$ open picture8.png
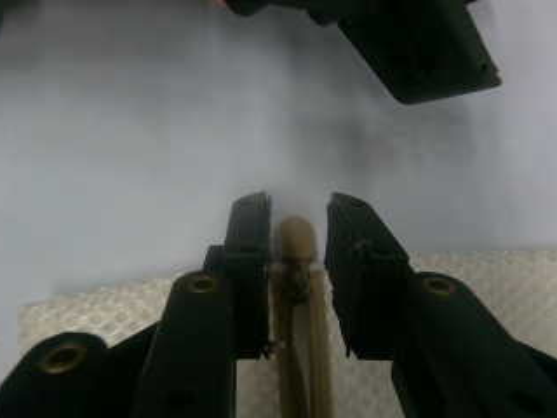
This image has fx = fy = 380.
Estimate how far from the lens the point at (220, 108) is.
The point at (220, 108) lies at roughly 13.3 cm from the camera.

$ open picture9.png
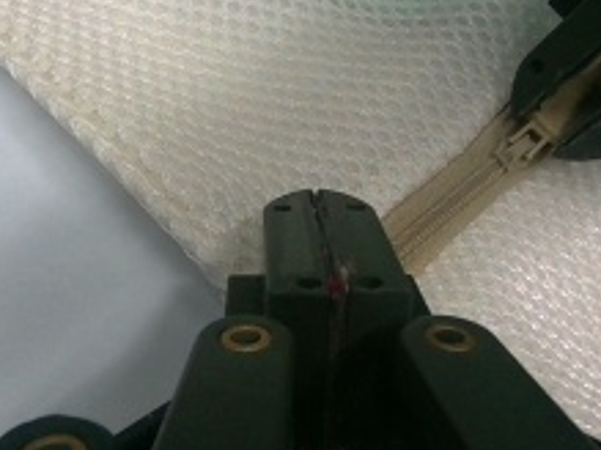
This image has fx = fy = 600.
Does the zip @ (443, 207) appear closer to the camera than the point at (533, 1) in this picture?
yes

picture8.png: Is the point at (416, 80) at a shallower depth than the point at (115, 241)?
yes

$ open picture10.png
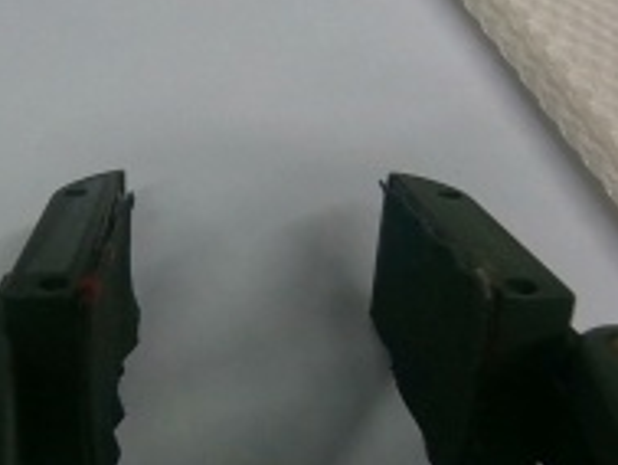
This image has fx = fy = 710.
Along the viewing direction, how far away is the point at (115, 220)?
The camera sees the point at (115, 220) at a depth of 8.5 cm.

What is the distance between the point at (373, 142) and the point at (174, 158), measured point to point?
The 3D distance between the point at (373, 142) and the point at (174, 158) comes to 3.6 cm.

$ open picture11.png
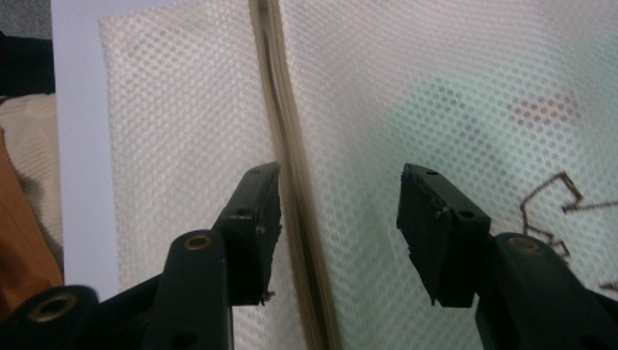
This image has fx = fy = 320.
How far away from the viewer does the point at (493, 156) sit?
Measured from the camera, the point at (493, 156) is 14.7 cm away.

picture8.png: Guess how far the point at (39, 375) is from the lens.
The camera's distance to the point at (39, 375) comes out to 4.9 cm.

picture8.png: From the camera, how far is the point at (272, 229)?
Along the camera's viewing axis, the point at (272, 229) is 12.4 cm out.

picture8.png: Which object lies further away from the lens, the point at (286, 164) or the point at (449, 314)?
Of the pair the point at (286, 164) and the point at (449, 314), the one farther out is the point at (286, 164).

